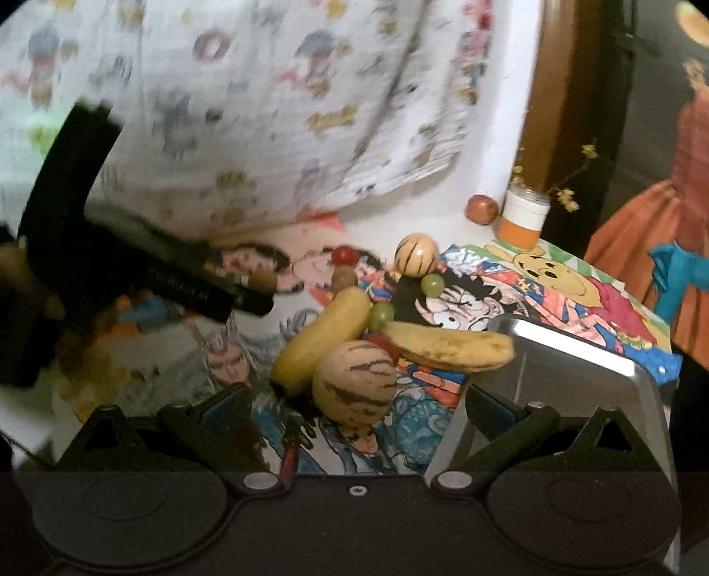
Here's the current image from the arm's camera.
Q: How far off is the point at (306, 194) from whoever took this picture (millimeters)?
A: 399 mm
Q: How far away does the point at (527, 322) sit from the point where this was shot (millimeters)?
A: 319 mm
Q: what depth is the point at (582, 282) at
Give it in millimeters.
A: 470 mm
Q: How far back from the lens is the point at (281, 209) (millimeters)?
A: 389 mm
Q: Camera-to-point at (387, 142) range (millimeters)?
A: 440 mm
